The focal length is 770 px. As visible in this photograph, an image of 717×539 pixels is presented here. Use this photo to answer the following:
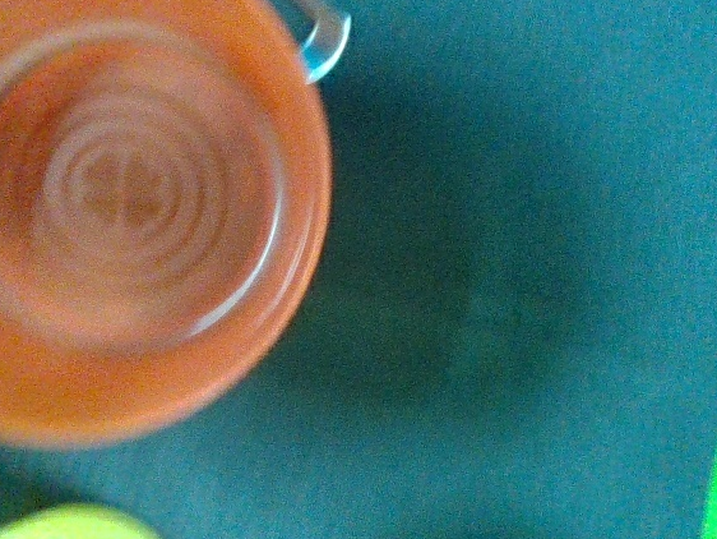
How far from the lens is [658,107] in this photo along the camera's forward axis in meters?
0.214

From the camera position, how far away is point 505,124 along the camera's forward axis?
215 mm

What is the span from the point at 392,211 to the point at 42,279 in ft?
0.322

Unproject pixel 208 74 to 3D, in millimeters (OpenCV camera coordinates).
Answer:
(-41, -53, 213)

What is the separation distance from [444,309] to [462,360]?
1.5 cm

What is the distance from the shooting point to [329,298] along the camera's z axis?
21.8 cm

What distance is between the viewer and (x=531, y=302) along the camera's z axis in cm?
21.7

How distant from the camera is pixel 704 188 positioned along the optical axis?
0.214 metres

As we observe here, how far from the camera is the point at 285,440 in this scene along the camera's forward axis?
0.723 ft

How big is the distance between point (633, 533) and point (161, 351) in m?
0.140

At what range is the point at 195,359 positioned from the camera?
19.8cm

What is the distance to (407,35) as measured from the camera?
0.705 ft

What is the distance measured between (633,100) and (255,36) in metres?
0.104

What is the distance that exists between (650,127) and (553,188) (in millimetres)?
31

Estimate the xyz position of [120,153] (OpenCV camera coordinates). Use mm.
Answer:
(-66, -32, 215)

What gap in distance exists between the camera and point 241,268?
0.710 feet

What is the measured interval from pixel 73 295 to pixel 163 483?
0.058m

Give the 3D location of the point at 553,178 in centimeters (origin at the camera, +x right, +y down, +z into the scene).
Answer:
(5.4, -2.5, 21.6)
